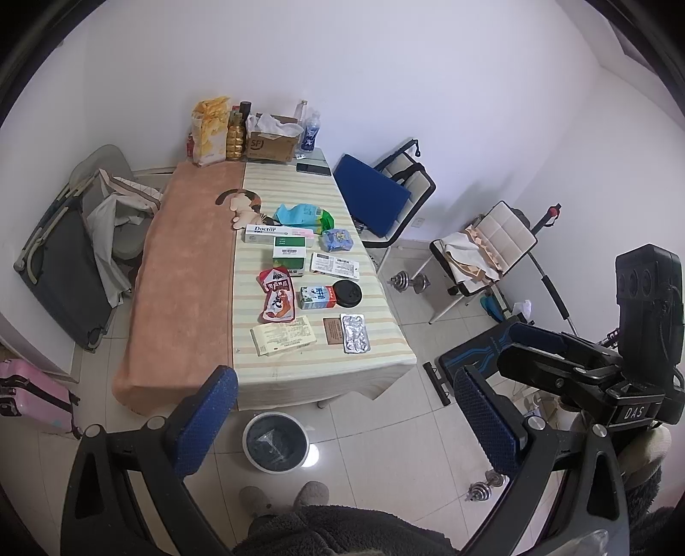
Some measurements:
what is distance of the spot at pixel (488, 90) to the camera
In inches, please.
40.5 inches or so.

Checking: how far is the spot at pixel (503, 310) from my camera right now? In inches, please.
The depth is 76.9 inches.

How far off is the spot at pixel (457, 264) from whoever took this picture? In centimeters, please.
Close to 149.2 centimeters.

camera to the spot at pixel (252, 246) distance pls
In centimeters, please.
It's about 71.8 centimeters away.

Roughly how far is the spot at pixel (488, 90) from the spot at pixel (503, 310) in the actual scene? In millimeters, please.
Straight line: 1721 millimeters.

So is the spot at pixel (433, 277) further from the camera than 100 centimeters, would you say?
yes

